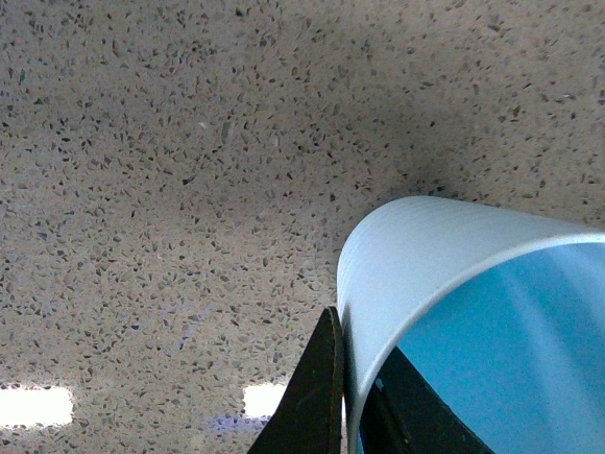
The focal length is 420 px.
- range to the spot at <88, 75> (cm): 14.7
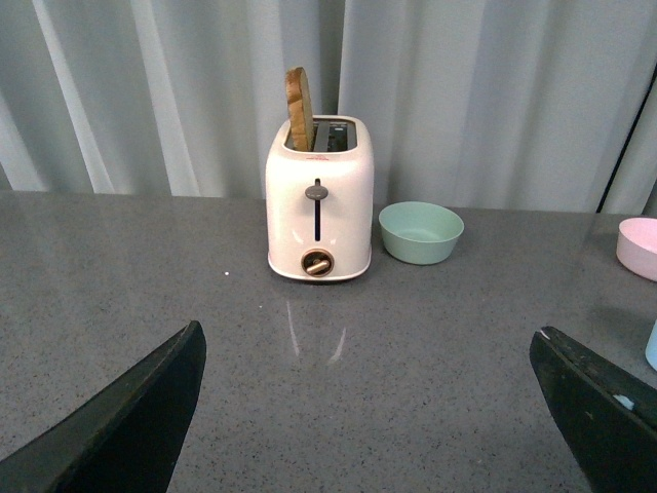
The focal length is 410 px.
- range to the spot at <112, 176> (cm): 73.7
